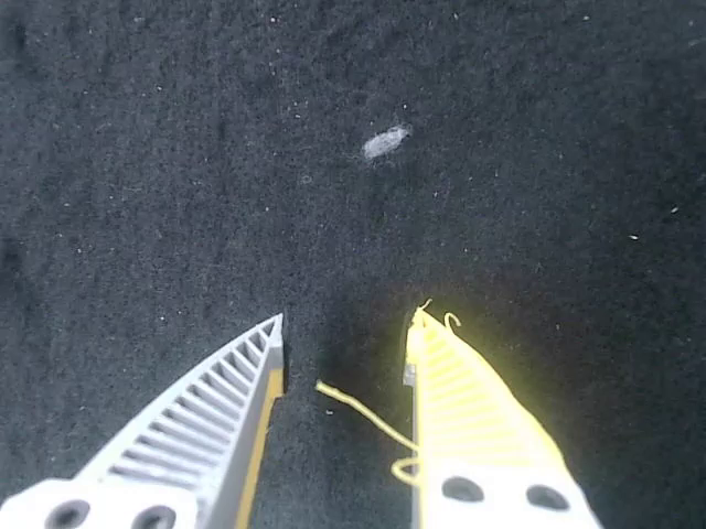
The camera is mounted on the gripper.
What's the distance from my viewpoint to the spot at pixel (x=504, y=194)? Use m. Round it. About 0.14 metres
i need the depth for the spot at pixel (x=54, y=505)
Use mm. About 65 millimetres
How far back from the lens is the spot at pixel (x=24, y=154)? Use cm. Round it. About 16 centimetres
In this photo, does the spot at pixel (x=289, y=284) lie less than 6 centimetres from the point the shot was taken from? No
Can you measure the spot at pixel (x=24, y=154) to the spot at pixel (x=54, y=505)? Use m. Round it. About 0.13 metres
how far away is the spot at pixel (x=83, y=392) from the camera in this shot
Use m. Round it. About 0.15 metres
